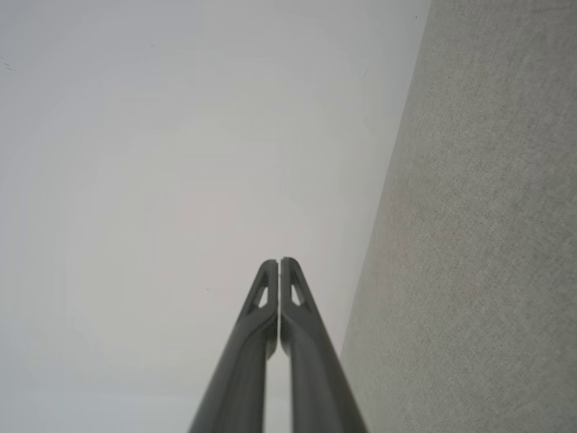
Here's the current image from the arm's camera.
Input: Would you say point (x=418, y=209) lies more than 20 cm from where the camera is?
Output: yes
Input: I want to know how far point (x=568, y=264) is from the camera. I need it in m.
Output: 0.130 m
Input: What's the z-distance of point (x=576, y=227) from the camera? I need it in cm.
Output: 12.8 cm
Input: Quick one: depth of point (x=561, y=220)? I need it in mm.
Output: 134 mm
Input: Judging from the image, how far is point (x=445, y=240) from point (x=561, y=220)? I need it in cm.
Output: 8.1 cm
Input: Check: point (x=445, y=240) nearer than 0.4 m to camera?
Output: yes
